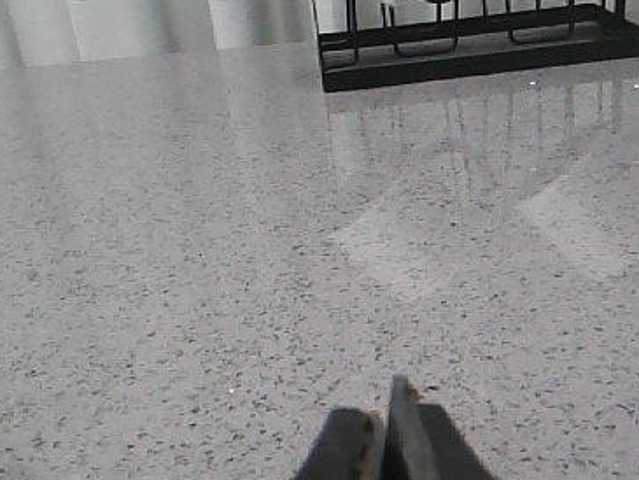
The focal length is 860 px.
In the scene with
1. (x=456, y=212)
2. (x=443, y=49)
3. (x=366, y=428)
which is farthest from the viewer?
(x=443, y=49)

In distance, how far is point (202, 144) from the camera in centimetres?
51.6

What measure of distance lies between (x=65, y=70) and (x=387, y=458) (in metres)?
0.698

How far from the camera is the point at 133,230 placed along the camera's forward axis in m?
0.406

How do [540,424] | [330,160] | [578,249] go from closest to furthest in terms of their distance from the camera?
[540,424], [578,249], [330,160]

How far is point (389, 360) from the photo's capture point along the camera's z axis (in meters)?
0.276

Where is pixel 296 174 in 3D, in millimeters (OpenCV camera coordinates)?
(-12, -34, 451)

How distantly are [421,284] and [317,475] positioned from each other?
0.745ft

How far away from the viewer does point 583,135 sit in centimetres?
44.9

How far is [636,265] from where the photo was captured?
312 millimetres

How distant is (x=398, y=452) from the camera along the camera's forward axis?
10.7 centimetres

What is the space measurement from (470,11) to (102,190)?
0.382 metres

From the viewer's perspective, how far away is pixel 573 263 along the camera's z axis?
0.320 metres

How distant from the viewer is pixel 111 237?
403mm

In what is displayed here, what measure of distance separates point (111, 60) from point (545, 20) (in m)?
0.372

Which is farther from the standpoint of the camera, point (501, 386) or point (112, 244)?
point (112, 244)

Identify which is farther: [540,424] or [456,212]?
[456,212]

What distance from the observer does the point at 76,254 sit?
0.389 metres

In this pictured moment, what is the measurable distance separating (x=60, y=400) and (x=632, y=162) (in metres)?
0.280

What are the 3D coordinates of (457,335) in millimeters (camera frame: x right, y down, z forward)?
(46, 32, 283)

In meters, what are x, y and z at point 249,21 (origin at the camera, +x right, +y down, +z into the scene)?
(-0.060, -0.189, 0.759)

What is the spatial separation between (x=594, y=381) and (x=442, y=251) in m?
0.106
